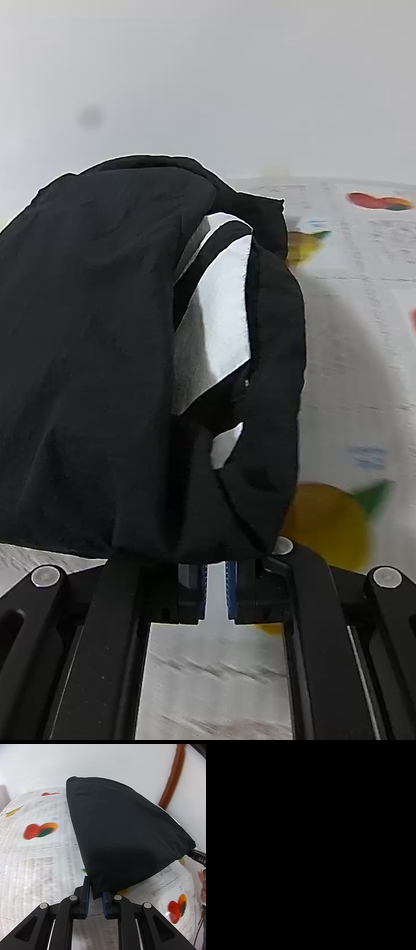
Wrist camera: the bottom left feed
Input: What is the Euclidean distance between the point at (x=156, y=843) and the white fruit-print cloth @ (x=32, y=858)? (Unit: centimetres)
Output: 21.9
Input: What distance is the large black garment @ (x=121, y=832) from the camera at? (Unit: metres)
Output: 0.144
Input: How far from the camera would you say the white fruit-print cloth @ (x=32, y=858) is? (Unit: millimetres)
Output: 135
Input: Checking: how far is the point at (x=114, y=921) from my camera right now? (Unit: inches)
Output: 3.9
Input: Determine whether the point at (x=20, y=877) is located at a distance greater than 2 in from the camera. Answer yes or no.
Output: Yes.
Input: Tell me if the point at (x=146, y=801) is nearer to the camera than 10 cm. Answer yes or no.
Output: No.
